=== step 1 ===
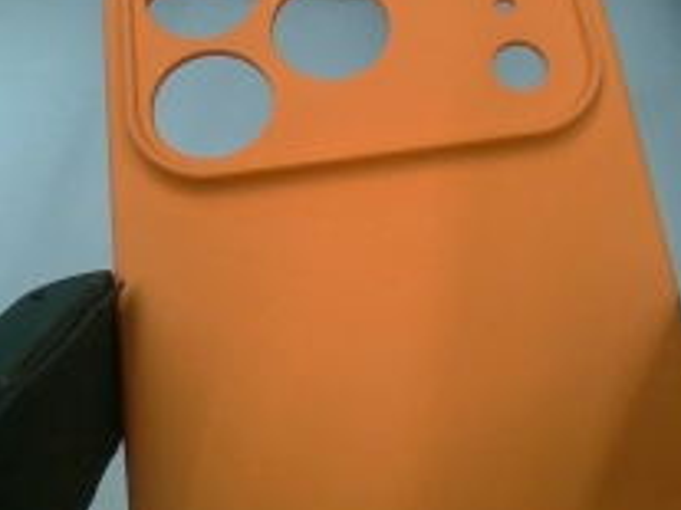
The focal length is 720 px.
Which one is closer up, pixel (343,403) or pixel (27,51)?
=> pixel (343,403)
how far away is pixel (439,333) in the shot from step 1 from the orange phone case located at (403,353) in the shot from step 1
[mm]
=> 5
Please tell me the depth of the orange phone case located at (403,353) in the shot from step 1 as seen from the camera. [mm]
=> 85
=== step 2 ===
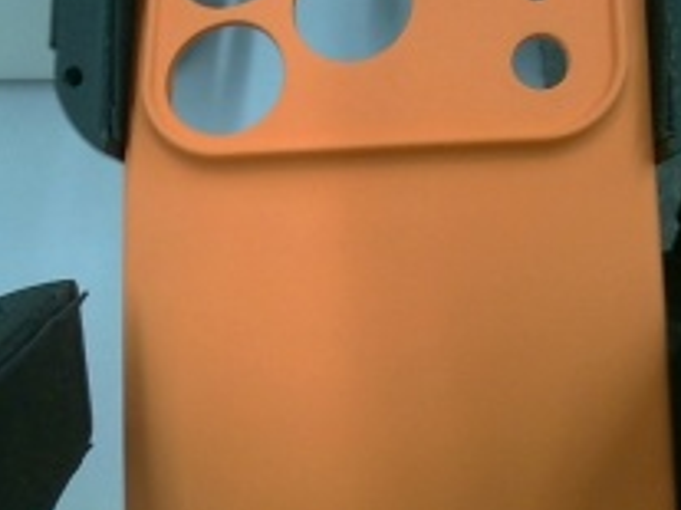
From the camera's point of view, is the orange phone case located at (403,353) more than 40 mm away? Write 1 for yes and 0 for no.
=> 1
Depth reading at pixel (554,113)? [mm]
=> 94
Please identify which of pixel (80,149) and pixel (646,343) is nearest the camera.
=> pixel (646,343)
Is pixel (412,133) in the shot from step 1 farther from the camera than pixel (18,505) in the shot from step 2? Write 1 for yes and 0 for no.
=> 1
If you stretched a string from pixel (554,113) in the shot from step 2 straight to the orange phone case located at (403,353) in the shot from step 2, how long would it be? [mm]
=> 37
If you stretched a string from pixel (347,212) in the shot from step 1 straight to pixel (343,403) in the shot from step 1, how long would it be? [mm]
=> 24
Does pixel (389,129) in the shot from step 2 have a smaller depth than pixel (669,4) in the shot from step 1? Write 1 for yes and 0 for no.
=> 1
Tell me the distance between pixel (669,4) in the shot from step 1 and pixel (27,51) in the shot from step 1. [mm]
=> 246
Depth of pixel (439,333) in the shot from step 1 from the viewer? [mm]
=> 86
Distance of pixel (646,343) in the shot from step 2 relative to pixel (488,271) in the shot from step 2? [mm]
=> 22
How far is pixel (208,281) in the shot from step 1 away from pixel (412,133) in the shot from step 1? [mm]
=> 32
